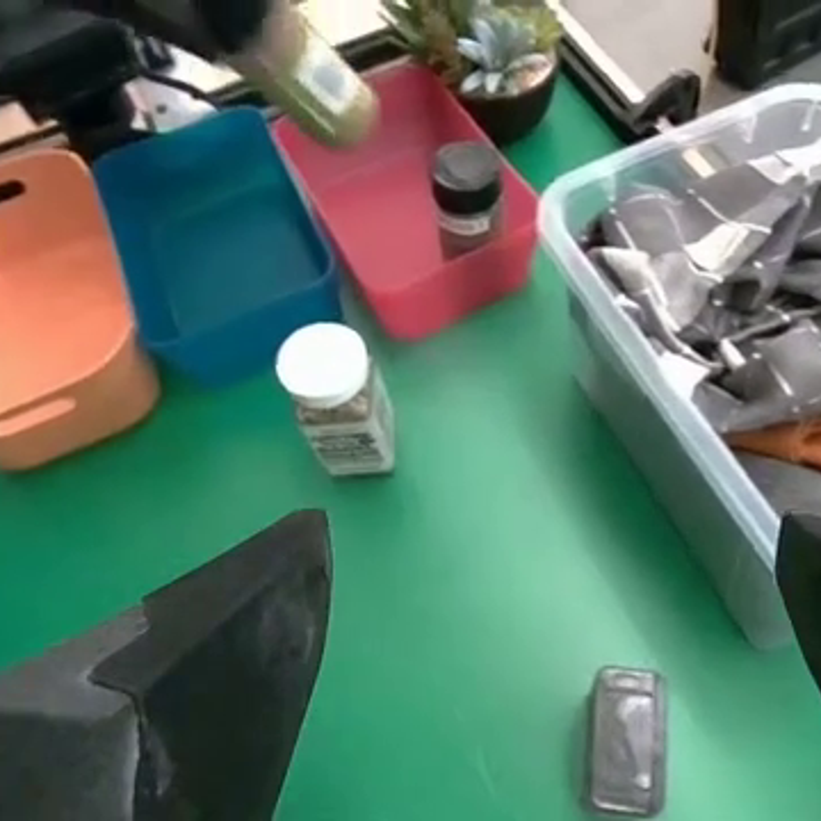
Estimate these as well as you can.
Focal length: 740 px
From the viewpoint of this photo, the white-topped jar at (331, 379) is thirty-seven centimetres away.
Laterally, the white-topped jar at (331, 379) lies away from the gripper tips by nine centimetres to the left.
